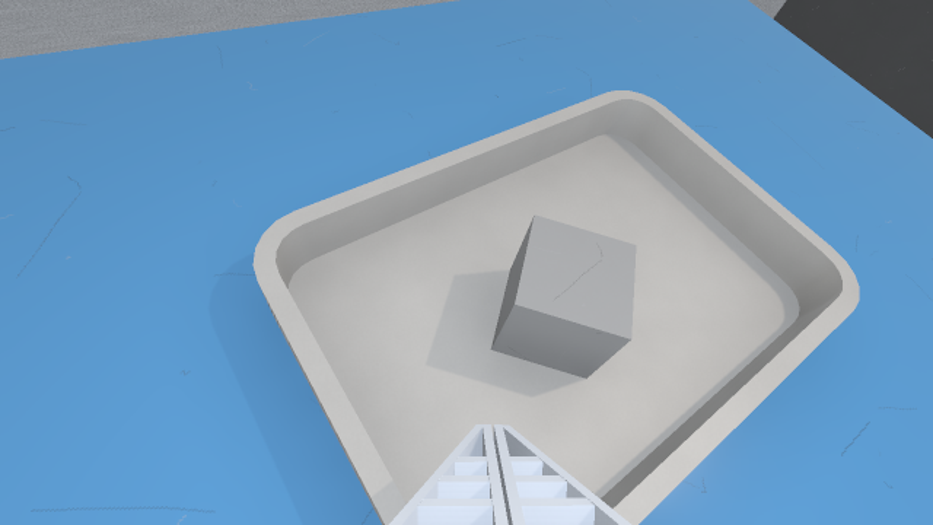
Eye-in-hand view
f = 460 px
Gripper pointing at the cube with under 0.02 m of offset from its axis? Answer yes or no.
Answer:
no
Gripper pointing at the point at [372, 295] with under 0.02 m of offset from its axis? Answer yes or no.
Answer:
no
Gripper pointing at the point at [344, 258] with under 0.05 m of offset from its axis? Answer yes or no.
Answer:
no
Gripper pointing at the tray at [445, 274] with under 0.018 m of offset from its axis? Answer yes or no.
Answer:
no
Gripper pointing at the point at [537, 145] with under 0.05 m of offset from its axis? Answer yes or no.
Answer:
no
